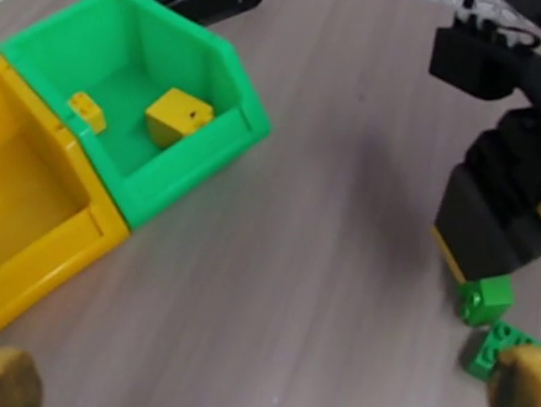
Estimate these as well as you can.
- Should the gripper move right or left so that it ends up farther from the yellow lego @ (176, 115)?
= right
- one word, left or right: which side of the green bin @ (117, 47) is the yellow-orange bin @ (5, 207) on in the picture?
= left
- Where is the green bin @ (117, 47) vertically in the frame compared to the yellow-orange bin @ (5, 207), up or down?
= up
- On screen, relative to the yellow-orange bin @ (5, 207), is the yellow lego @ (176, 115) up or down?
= up
